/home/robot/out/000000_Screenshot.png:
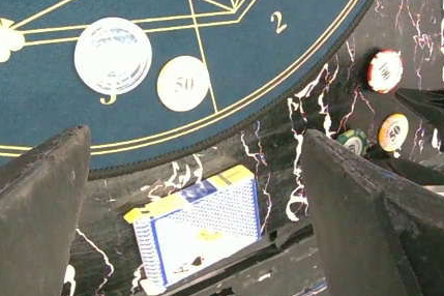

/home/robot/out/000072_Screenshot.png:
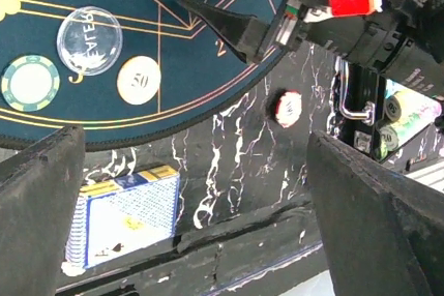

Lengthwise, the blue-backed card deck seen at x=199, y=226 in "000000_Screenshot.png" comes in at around 10.0 centimetres.
